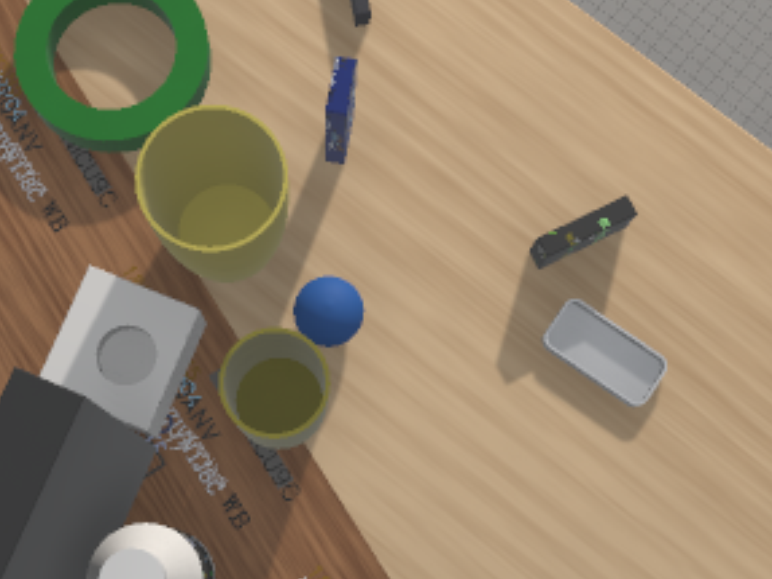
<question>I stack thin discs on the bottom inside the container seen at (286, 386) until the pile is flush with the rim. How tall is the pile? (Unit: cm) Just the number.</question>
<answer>7.9</answer>
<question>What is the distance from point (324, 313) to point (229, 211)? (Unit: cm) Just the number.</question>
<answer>9.4</answer>
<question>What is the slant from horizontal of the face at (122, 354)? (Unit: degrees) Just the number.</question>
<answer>1</answer>
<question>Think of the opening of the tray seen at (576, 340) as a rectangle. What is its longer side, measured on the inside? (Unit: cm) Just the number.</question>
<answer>6.5</answer>
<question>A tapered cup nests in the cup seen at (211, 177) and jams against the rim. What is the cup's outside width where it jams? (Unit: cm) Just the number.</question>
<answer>7.2</answer>
